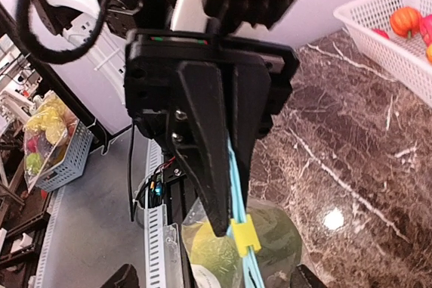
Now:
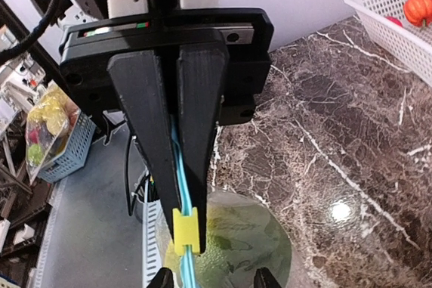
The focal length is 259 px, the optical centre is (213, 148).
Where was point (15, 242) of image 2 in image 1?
[12, 250]
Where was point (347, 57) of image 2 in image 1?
[337, 68]
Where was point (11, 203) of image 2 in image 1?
[3, 214]
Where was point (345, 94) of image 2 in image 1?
[335, 103]
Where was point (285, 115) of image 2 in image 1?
[279, 123]
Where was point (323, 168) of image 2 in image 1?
[316, 172]
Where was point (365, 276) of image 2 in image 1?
[359, 268]
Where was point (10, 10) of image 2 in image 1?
[11, 19]
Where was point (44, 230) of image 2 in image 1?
[42, 238]
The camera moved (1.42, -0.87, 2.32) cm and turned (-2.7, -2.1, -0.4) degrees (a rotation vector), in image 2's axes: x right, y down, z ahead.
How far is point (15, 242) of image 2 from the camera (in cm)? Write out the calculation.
Same point in image 1: (12, 250)
Lens distortion: too large to triangulate
Depth by eye ≈ 63.1 cm
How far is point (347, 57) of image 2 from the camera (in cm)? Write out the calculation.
Same point in image 1: (337, 68)
Lens distortion: too large to triangulate
Depth by eye ≈ 45.8 cm
